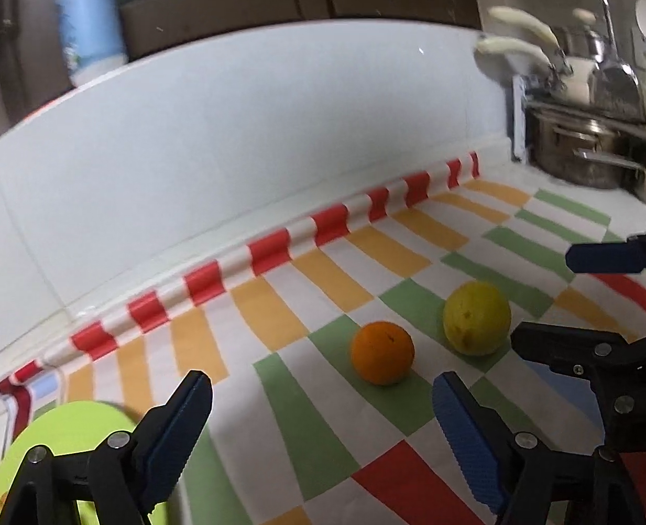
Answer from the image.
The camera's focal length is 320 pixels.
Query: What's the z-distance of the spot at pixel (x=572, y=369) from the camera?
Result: about 0.09 m
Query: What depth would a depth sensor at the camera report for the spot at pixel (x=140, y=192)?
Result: about 0.26 m
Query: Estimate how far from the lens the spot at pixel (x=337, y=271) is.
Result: about 0.32 m
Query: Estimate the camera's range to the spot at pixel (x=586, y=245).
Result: about 0.14 m
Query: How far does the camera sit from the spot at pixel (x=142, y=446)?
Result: about 0.06 m
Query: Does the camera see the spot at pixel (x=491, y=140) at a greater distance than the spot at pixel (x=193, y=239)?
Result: yes
